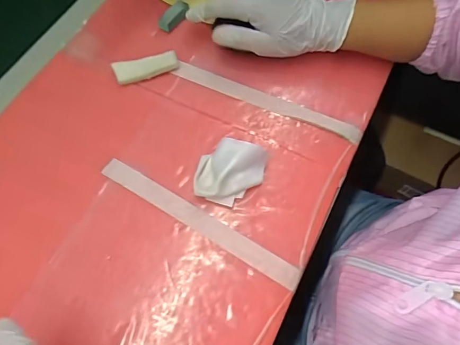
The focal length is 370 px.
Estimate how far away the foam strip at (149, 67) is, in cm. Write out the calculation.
Edges: (114, 74), (178, 61)
Physical size ~ 7.0 cm
Size in pixels = sqrt((178 - 114)**2 + (74 - 61)**2) = 65 px
Depth = focal length * physical size / size in pixels = 370 * 7.0 / 65 = 39.8 cm
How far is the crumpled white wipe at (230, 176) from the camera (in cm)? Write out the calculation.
Edges: (240, 140), (221, 204)
Physical size ~ 6.3 cm
Size in pixels = sqrt((240 - 221)**2 + (204 - 140)**2) = 67 px
Depth = focal length * physical size / size in pixels = 370 * 6.3 / 67 = 34.8 cm
